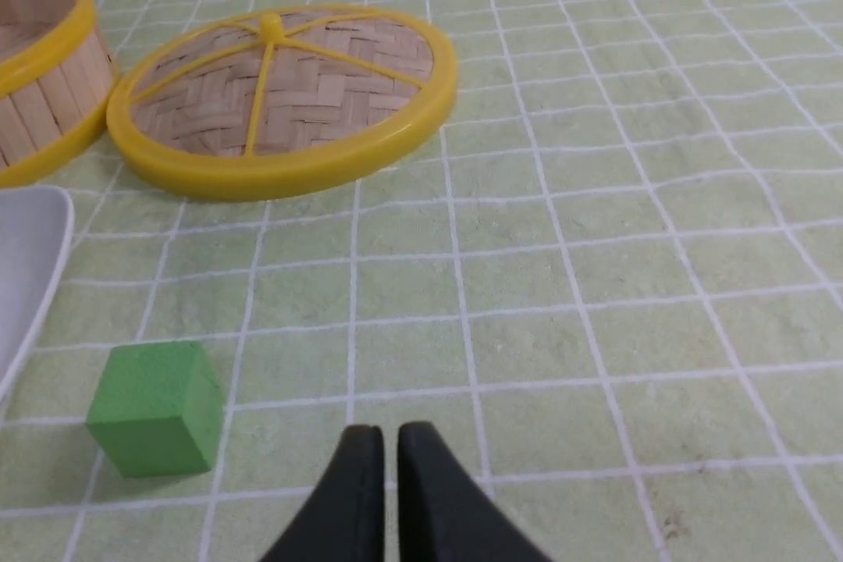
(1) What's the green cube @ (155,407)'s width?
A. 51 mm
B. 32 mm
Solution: A
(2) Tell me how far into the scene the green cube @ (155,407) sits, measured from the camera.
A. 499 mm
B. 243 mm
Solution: B
